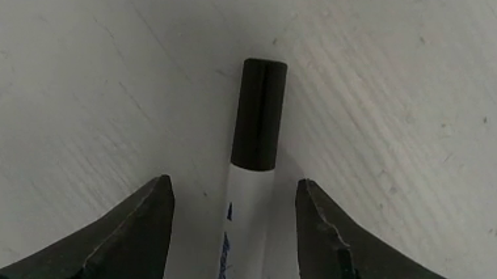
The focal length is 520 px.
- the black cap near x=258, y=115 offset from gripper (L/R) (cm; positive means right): 0.7
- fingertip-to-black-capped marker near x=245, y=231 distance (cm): 1.2
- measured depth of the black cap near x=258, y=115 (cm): 14.1
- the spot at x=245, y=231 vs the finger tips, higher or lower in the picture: lower
